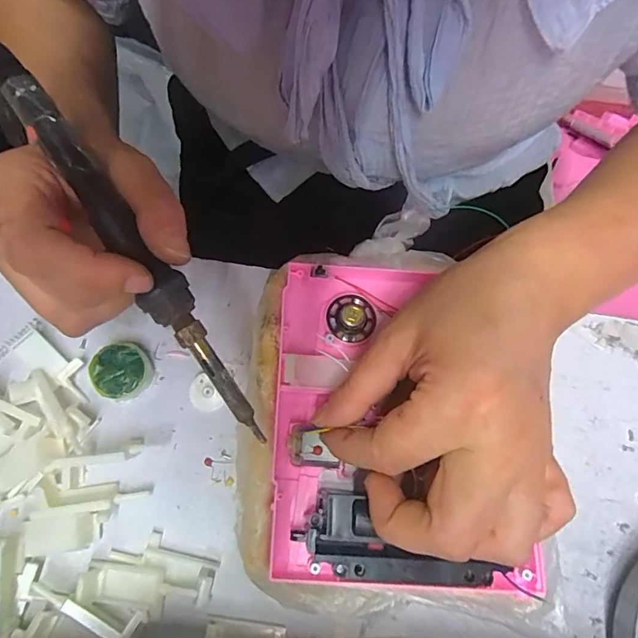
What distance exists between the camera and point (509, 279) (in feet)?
0.635

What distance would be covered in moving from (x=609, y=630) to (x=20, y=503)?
33.0cm

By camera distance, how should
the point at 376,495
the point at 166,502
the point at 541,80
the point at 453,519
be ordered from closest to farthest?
the point at 453,519 < the point at 376,495 < the point at 541,80 < the point at 166,502

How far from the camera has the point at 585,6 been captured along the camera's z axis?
18.9cm

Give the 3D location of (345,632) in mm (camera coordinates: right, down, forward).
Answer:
(14, 165, 238)

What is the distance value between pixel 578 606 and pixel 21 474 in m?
0.319

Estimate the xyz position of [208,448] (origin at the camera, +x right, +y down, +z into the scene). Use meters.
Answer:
(-0.066, 0.077, 0.261)

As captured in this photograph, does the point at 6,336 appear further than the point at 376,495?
Yes

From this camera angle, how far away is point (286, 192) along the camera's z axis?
367 millimetres

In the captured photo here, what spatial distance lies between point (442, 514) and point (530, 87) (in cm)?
20.8

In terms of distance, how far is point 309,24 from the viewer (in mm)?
186

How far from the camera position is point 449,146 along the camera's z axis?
0.859 ft

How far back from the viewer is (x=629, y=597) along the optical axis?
0.835 feet

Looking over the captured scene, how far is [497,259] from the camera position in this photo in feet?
0.664

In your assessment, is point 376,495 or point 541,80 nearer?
point 376,495

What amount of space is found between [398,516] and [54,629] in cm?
18.8

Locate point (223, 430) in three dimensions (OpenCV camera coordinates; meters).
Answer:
(-0.058, 0.067, 0.265)

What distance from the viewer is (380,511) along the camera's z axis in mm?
182

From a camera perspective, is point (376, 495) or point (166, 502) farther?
point (166, 502)

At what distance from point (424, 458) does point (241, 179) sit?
275mm

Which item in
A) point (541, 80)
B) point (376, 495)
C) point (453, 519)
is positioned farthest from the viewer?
point (541, 80)

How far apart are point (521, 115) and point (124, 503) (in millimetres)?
308

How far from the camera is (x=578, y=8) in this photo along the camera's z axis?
18.9cm
